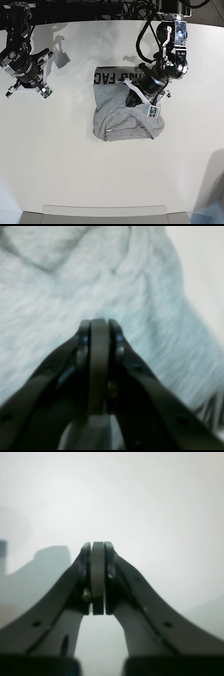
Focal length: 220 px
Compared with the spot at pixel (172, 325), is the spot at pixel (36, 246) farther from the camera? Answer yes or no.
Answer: no
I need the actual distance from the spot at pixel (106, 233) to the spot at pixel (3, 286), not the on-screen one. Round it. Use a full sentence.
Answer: The distance from the spot at pixel (106, 233) to the spot at pixel (3, 286) is 4 inches.
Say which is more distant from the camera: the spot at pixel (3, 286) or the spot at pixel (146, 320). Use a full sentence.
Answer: Depth comparison of the spot at pixel (3, 286) and the spot at pixel (146, 320): the farther is the spot at pixel (146, 320).
